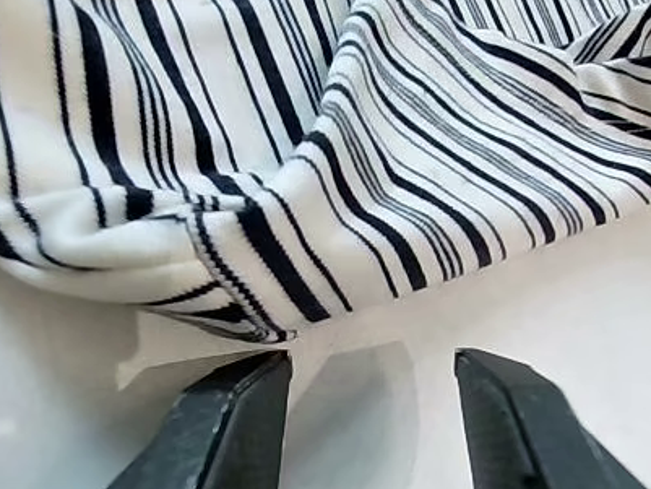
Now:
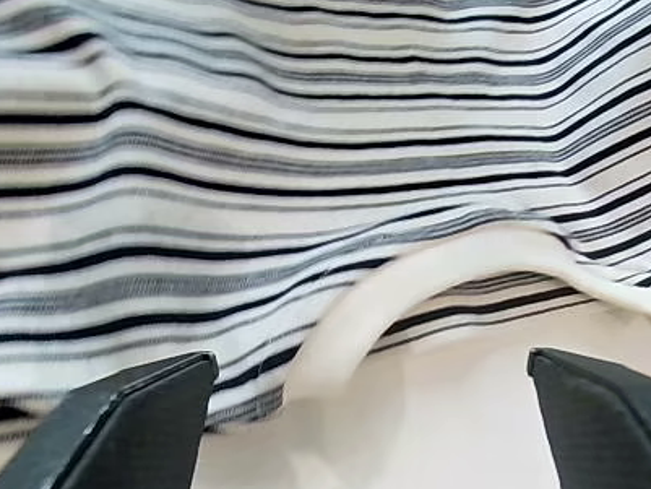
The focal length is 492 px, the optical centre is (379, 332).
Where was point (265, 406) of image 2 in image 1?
moved
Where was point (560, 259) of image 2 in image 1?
moved
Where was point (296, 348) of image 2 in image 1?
moved
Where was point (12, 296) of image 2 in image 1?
moved
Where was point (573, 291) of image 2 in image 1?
moved
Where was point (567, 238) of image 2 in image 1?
moved
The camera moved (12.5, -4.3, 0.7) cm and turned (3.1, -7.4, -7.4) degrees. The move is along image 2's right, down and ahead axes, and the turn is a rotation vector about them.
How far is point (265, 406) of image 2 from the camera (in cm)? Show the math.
In image 1: it moved, so can't triangulate
Estimated depth ≈ 13.5 cm
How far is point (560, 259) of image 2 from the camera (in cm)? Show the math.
In image 1: it moved, so can't triangulate
Estimated depth ≈ 18.5 cm
